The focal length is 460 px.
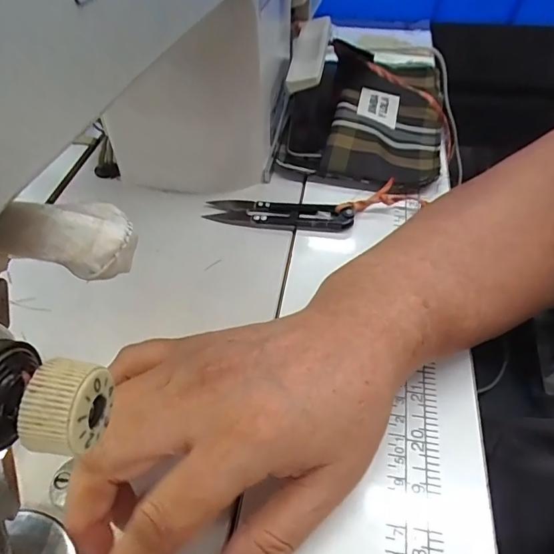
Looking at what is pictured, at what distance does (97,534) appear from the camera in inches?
6.59

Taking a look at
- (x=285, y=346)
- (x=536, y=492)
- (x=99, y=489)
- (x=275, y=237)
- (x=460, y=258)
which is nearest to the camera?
(x=99, y=489)

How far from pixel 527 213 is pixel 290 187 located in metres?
0.166

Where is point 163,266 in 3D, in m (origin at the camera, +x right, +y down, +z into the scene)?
(-0.073, -0.007, 0.295)

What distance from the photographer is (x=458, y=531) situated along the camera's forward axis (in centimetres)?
19.1

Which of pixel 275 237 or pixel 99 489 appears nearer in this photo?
pixel 99 489

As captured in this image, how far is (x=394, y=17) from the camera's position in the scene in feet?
1.780

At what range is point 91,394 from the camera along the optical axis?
3.78 inches

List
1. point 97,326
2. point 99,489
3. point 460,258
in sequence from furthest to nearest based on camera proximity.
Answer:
point 97,326
point 460,258
point 99,489

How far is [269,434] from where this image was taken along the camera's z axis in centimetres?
16.2

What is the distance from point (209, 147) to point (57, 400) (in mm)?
255

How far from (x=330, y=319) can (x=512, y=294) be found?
9.9 centimetres

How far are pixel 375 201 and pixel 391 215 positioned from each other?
15 mm

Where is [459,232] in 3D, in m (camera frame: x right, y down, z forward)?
(0.095, -0.023, 0.238)

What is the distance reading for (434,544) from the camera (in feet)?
0.616

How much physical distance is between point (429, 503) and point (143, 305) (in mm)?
185

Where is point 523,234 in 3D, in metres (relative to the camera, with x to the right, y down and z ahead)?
(0.129, -0.022, 0.240)

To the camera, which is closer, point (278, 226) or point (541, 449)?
point (278, 226)

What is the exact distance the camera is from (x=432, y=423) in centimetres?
22.1

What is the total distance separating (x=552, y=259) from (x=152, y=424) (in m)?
0.217

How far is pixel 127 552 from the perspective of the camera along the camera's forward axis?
0.499ft

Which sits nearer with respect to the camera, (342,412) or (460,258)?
(342,412)

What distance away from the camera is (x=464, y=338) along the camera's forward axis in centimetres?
22.0
